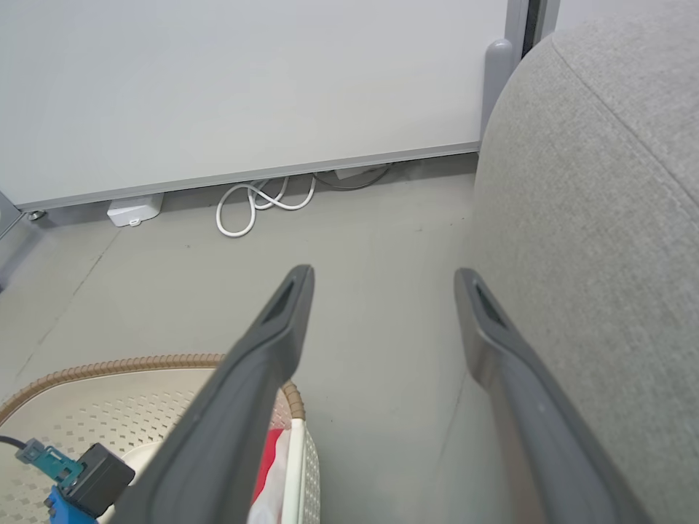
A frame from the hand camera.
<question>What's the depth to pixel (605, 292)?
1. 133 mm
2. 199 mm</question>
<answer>1</answer>
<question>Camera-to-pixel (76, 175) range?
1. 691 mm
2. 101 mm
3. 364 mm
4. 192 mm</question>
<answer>1</answer>
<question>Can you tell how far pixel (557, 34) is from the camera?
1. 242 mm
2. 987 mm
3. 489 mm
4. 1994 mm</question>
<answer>1</answer>
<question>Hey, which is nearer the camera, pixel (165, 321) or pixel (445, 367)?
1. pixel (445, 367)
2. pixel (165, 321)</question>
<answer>1</answer>
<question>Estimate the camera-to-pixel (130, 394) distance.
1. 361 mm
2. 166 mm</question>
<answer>1</answer>
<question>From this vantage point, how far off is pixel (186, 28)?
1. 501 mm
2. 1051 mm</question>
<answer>1</answer>
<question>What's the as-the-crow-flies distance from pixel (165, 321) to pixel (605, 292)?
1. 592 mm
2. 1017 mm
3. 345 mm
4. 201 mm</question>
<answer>1</answer>
